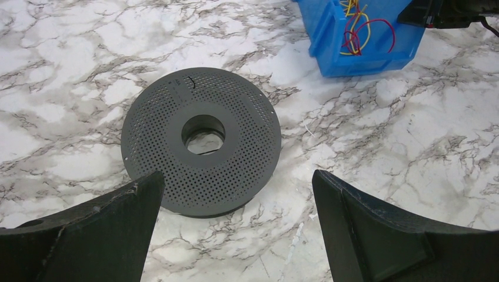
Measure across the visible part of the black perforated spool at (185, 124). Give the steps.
Actual size ≈ 19.7 cm
Edges: (146, 88), (258, 191)
Apparent size = √((258 − 146)² + (191 − 88)²) = 152 px
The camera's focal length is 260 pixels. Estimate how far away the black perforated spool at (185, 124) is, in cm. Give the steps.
Depth = focal length × actual size / apparent size = 260 × 19.7 / 152 = 33.7 cm
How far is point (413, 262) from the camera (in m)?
0.061
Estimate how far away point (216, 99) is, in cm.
33.9
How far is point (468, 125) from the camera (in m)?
0.457
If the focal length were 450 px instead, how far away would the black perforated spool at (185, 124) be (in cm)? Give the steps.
Depth = focal length × actual size / apparent size = 450 × 19.7 / 152 = 58.3 cm
